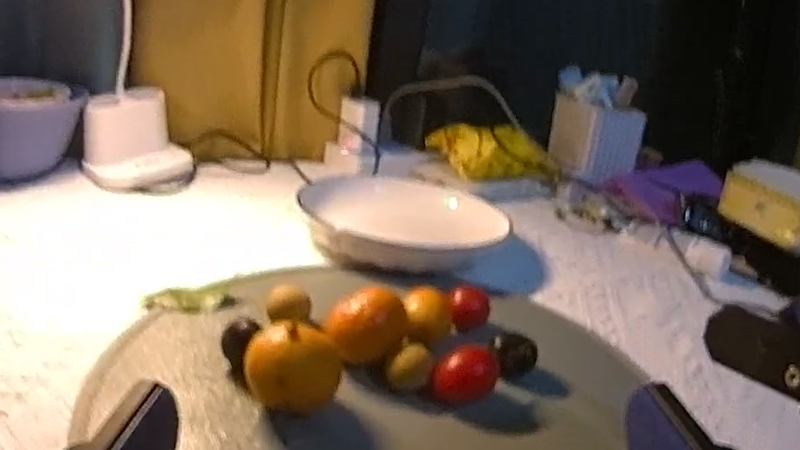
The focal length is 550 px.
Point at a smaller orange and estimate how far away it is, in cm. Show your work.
Position in the image: (428, 306)
Endpoints: (423, 286), (434, 344)
Span in the image = √((434 - 423)² + (344 - 286)²) = 59 px
Physical span ≈ 3.4 cm
Depth = focal length × physical span / span in the image = 550 × 3.4 / 59 = 31.7 cm
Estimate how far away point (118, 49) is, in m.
0.470
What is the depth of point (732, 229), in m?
0.529
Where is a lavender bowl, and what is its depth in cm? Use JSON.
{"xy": [34, 118], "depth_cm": 39.3}
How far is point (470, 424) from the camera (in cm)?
25.1
